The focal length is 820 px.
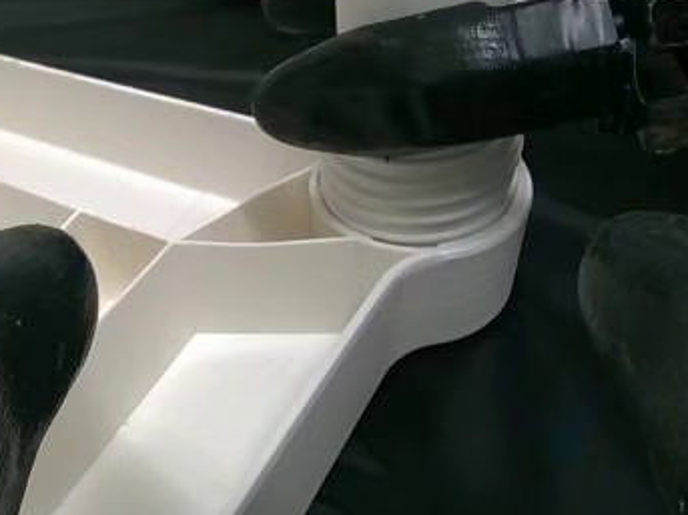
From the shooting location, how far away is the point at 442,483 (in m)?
0.17

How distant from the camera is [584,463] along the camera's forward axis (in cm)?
17.4

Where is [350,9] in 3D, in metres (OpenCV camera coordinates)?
(0.001, -0.049, 0.159)

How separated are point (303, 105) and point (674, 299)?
88 millimetres

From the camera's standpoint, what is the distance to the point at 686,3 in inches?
5.52

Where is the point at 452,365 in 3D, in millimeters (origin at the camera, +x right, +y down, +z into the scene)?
(25, 25, 193)

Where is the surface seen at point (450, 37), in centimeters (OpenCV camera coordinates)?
(1.8, -3.8, 14.1)

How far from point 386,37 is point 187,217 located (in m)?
0.11

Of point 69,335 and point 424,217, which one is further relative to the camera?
point 424,217

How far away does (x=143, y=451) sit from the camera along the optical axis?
17.5 centimetres

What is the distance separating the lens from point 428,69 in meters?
0.14

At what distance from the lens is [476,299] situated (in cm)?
19.4

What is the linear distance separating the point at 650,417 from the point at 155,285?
0.12m

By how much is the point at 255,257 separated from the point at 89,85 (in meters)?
0.10

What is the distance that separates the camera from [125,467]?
173mm

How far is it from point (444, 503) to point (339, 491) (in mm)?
21

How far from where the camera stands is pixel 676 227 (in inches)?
3.59

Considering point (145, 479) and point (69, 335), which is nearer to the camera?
point (69, 335)

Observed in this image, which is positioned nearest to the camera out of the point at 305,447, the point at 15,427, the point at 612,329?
the point at 15,427

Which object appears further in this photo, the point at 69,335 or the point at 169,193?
the point at 169,193

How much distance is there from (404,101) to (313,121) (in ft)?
0.07

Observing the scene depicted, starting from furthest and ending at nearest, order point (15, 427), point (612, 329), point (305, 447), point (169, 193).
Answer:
point (169, 193), point (305, 447), point (612, 329), point (15, 427)

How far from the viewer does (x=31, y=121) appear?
0.873 ft
